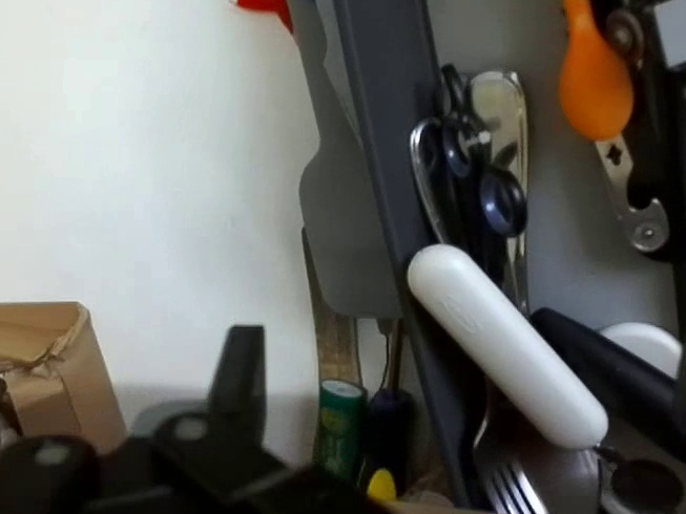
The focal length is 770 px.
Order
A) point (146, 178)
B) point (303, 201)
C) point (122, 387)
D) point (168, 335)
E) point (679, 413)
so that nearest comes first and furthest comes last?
point (679, 413), point (303, 201), point (146, 178), point (168, 335), point (122, 387)

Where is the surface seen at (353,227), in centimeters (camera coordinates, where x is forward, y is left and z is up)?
(35.7, -0.5, 1.4)

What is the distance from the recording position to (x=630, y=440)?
1.087 feet

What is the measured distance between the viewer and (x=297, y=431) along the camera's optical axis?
0.451 m

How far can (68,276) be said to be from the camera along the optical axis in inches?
18.92

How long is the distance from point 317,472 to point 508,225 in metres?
0.213

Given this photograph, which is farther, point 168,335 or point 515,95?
point 168,335

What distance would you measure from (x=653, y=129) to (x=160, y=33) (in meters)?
0.237

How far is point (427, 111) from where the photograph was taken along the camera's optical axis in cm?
32.6

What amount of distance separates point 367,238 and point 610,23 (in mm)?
137

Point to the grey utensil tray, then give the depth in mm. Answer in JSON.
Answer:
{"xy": [382, 101], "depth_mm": 309}

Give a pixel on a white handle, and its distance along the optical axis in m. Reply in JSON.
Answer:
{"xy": [508, 349], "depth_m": 0.312}

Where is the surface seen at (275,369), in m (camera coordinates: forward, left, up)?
(0.440, 0.039, -0.065)

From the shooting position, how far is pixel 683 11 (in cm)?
24.1

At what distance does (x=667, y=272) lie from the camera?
315mm

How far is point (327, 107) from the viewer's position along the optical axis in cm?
34.4

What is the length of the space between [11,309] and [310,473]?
46.4 centimetres

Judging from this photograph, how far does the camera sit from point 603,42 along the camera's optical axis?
27.1 centimetres

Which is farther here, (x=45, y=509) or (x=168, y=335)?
(x=168, y=335)
